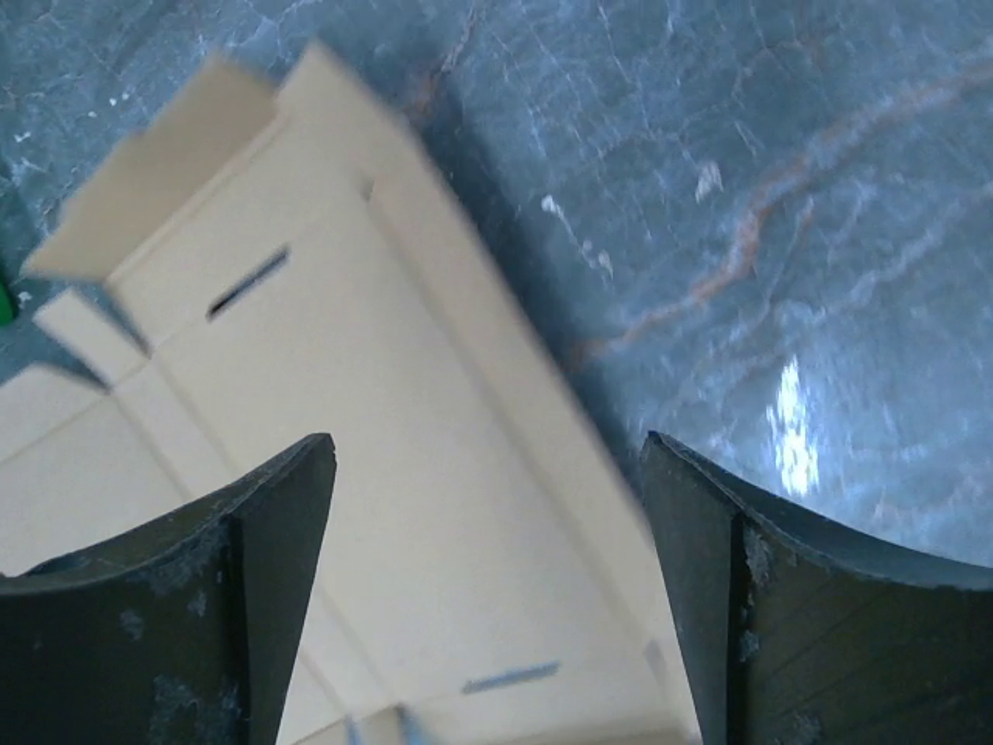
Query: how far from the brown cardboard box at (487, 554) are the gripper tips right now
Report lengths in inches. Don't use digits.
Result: four inches
